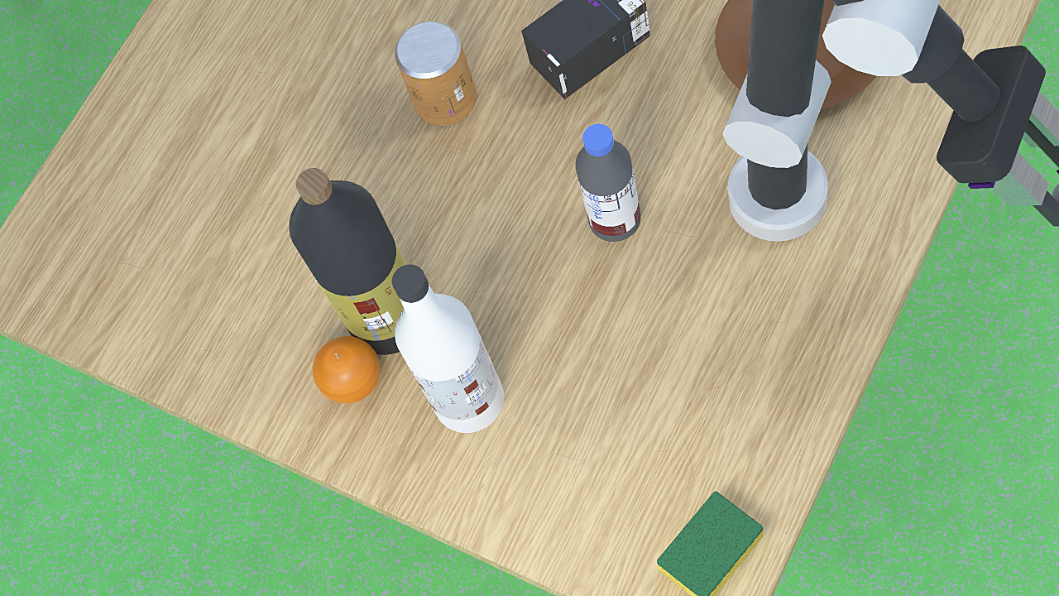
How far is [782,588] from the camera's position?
228.8 cm

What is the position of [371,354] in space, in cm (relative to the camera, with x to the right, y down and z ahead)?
(-16.5, 5.9, 167.8)

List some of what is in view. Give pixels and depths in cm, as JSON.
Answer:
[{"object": "box", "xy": [583, 40], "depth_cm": 177.4}]

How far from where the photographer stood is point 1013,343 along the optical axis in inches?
93.99

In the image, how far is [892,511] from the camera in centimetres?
231.1

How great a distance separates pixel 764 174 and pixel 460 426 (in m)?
0.405

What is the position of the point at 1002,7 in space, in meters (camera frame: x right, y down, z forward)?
(0.528, -0.324, 1.794)

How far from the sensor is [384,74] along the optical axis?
1876 mm

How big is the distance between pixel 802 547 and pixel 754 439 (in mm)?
730

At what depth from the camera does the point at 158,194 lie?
6.080 feet

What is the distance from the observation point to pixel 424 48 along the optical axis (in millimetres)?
1750

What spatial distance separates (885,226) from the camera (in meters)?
1.706

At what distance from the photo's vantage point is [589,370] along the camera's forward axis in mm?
1687

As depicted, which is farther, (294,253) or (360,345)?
(294,253)

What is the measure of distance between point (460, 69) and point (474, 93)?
0.069 meters

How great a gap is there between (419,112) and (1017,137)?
0.701 metres

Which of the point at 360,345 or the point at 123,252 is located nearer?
the point at 360,345

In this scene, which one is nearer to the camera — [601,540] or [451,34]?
[601,540]
